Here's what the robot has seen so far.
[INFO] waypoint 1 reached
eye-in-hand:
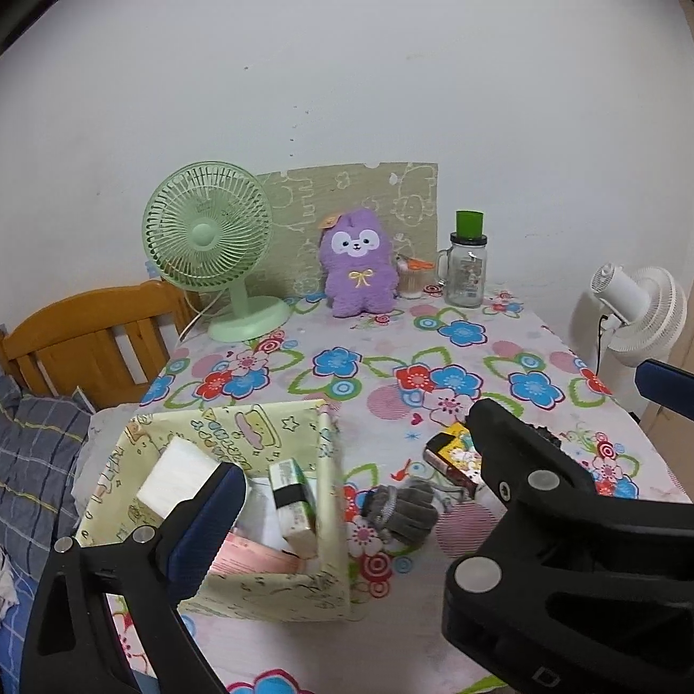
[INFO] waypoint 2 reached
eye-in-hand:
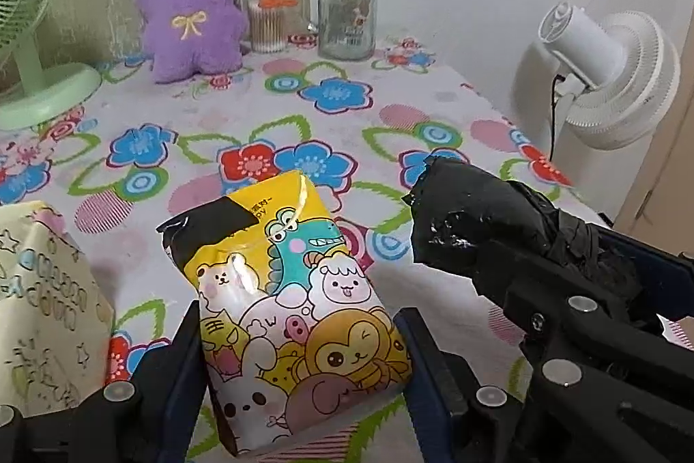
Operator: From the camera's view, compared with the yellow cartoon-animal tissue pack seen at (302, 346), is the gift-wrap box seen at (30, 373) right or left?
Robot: left
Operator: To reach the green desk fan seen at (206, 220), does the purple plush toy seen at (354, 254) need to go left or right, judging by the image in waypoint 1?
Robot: left
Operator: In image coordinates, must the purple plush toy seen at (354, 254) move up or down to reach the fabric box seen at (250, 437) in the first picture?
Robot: down
